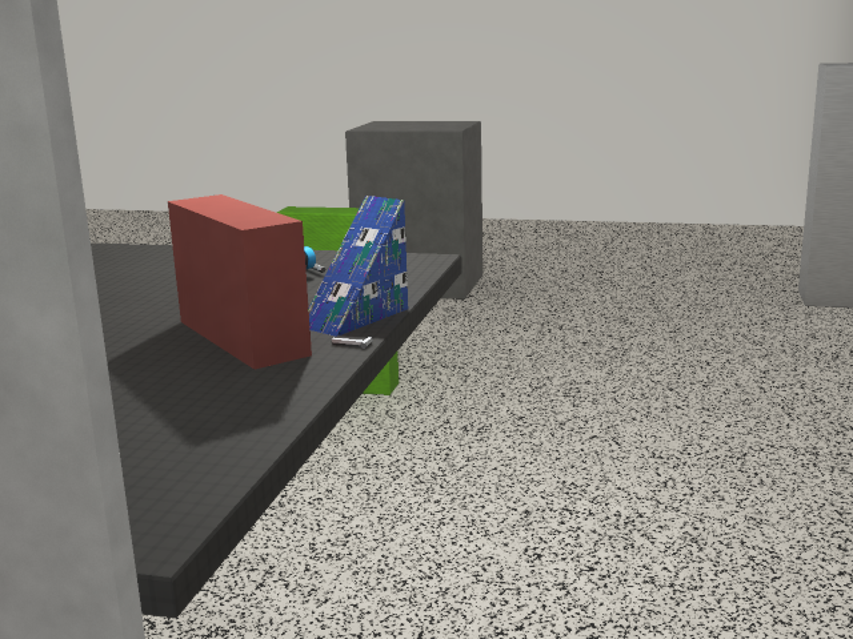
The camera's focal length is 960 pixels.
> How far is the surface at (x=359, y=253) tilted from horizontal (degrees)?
47 deg
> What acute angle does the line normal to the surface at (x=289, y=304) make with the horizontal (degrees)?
0 deg
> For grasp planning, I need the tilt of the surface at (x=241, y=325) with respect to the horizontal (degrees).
90 deg
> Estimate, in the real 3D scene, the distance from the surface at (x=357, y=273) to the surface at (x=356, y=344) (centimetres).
10 cm
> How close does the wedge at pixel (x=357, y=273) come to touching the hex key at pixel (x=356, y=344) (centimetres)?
2 cm
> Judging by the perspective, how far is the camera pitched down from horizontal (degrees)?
18 deg
